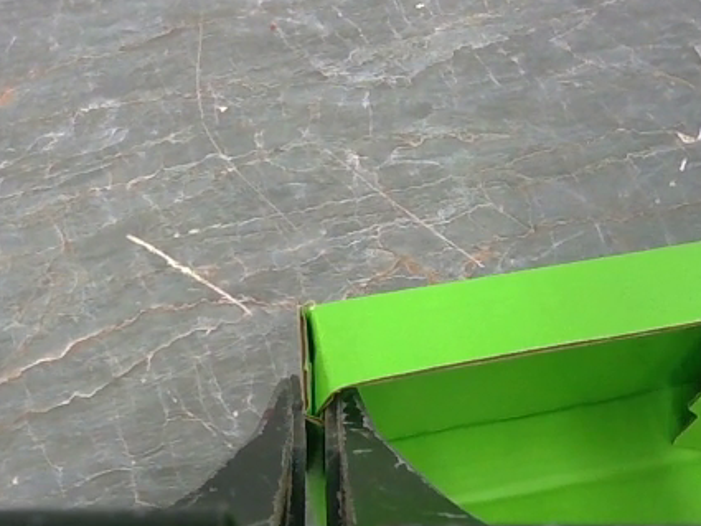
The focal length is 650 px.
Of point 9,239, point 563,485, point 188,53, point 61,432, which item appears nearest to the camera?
point 563,485

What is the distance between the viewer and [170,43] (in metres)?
0.356

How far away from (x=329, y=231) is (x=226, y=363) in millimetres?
70

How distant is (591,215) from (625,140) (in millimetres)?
49

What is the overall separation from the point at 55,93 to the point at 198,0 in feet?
0.335

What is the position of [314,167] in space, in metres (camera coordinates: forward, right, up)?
(0.287, -0.016, 0.041)

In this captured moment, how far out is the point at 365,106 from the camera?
0.312 m

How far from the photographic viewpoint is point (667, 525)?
0.108 ft

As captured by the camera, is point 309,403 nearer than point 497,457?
Yes

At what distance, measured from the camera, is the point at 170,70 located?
340mm

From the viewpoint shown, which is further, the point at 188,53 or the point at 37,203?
the point at 188,53

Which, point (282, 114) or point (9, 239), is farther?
point (282, 114)

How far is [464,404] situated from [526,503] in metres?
0.035

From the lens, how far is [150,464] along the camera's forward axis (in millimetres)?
202

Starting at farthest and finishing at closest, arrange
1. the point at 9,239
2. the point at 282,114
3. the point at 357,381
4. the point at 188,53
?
the point at 188,53 > the point at 282,114 > the point at 9,239 > the point at 357,381

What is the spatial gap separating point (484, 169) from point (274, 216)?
0.091 meters

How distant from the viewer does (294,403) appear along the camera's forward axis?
12.9 centimetres

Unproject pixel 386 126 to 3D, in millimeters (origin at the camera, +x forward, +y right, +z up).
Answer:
(302, 16, 62)

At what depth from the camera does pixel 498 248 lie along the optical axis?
253mm

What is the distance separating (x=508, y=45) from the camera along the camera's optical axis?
1.106 feet

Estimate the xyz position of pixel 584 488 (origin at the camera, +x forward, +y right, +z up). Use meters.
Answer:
(0.187, 0.069, -0.066)

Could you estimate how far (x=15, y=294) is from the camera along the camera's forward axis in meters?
0.250

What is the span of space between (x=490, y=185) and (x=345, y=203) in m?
0.061
